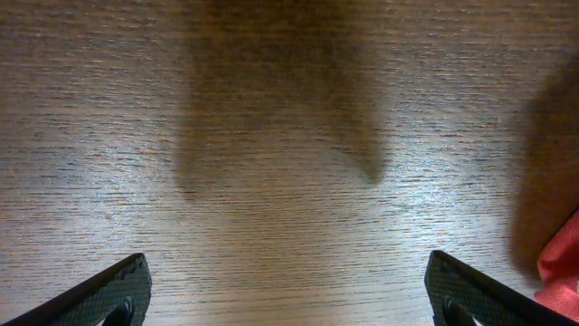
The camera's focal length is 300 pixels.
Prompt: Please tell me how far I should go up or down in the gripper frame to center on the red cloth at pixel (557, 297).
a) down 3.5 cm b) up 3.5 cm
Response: a) down 3.5 cm

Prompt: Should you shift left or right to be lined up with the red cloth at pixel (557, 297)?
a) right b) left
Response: a) right

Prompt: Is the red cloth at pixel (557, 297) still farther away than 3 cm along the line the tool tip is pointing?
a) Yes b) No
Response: b) No

